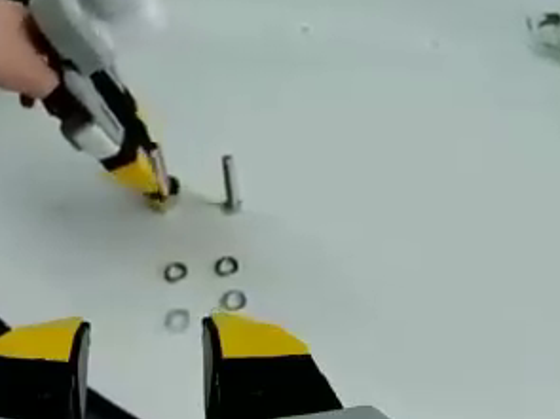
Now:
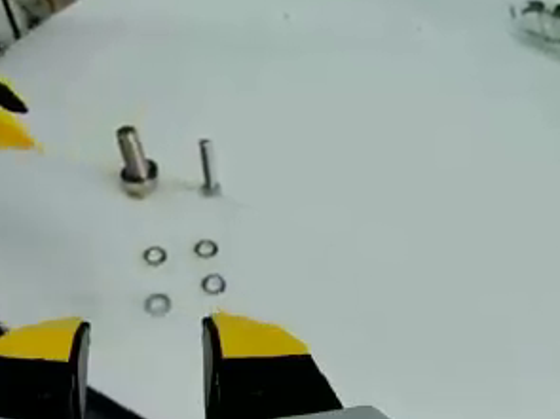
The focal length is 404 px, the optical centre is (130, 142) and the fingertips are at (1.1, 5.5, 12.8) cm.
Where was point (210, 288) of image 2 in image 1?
[230, 305]
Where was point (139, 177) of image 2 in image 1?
[160, 193]
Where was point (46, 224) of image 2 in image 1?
[67, 238]
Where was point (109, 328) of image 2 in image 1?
[125, 342]
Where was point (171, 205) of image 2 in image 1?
[193, 222]
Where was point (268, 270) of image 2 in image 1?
[287, 286]
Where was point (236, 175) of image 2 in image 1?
[258, 191]
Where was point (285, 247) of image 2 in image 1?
[305, 264]
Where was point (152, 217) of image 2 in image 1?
[173, 233]
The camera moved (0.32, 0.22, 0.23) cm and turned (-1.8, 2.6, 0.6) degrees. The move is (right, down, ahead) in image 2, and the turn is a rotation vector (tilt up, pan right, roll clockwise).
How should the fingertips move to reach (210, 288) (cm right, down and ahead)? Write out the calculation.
In image 1: (230, 305)
Lens distortion: too large to triangulate
Estimated depth ≈ 28.1 cm
Right of the camera ≈ 5.9 cm
Down from the camera ≈ 10.9 cm
From the fingertips = (right, down, depth) − fingertips = (5.9, 10.9, 28.1) − (1.1, 5.5, 12.8) = (4.8, 5.4, 15.3) cm
Would closing now pinch that exact spot? no
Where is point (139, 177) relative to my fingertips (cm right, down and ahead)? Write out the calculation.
In image 1: (160, 193)
Lens distortion: small
Without the rotation = (160, 193) rotated by (1.8, -2.6, -0.6) degrees = (142, 180)
Disparity in x = 142 − 139 = 3 px, too small to triangulate
Estimated depth ≈ 36.3 cm
Right of the camera = (x − centre x) × depth / focal length = (139 − 130) × 36.3 / 404 = 0.8 cm
Down from the camera = (y − centre y) × depth / focal length = (177 − 142) × 36.3 / 404 = 3.1 cm
From the fingertips = (right, down, depth) − fingertips = (0.8, 3.1, 36.3) − (1.1, 5.5, 12.8) = (-0.3, -2.4, 23.5) cm
Would closing now pinch that exact spot? no
